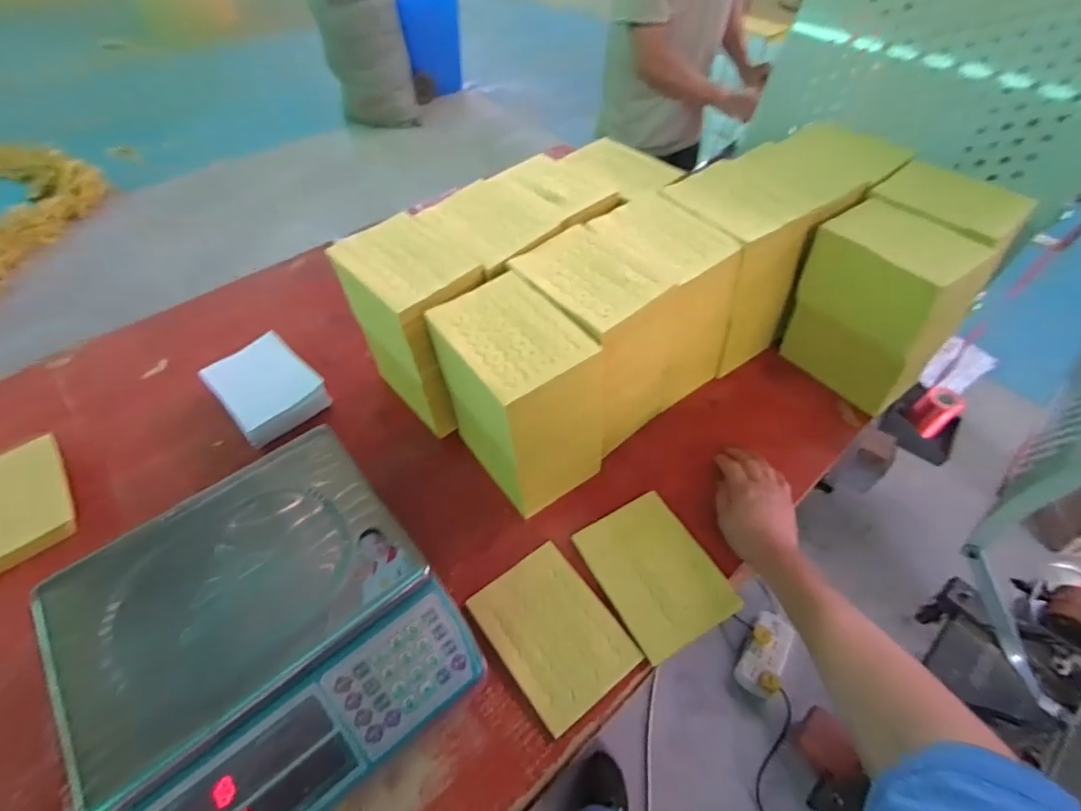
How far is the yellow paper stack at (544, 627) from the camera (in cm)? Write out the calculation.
Endpoints: (508, 569), (602, 698)
Physical span ≈ 16.9 cm
Span in the image = √((602 - 508)² + (698 - 569)²) = 160 px
Focal length ≈ 510 px
Distance from the camera = focal length × physical span / span in the image = 510 × 16.9 / 160 = 53.9 cm
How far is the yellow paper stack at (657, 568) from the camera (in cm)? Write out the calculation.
Endpoints: (615, 510), (699, 636)
Physical span ≈ 17.3 cm
Span in the image = √((699 - 615)² + (636 - 510)²) = 151 px
Distance from the camera = focal length × physical span / span in the image = 510 × 17.3 / 151 = 58.4 cm
